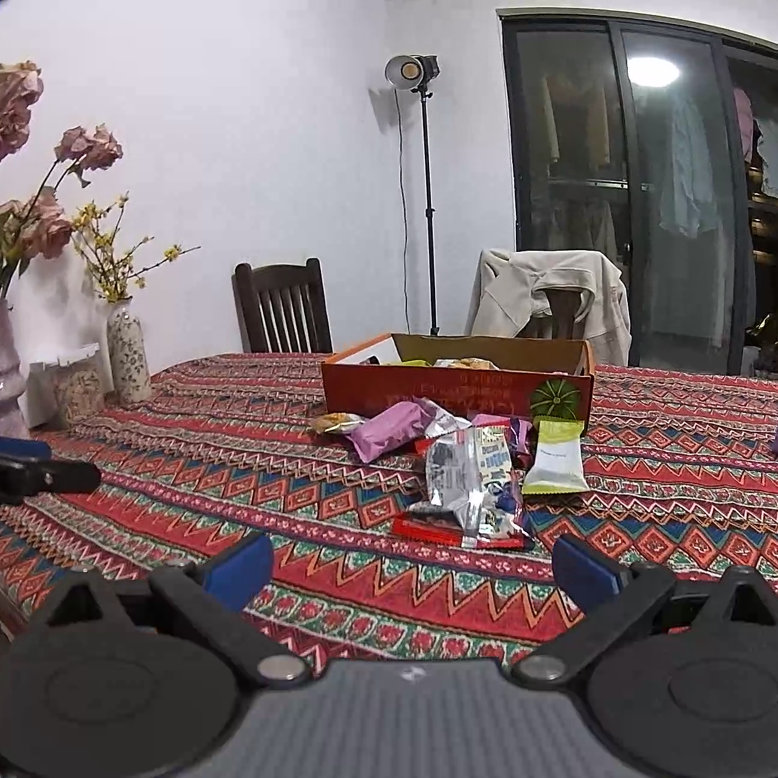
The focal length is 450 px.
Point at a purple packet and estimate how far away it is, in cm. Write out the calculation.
Position in the image: (404, 419)
Endpoints: (355, 448), (424, 410)
Size in pixels = sqrt((424 - 355)^2 + (448 - 410)^2) = 79 px
True size ≈ 8.0 cm
Distance from the camera = focal length * true size / size in pixels = 450 * 8.0 / 79 = 45.6 cm
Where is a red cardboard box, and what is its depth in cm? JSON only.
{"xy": [527, 387], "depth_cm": 47.1}
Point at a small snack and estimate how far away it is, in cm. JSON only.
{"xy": [557, 468], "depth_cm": 36.2}
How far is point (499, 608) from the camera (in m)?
0.242
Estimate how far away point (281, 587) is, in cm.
26.5
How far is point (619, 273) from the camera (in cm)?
124.8
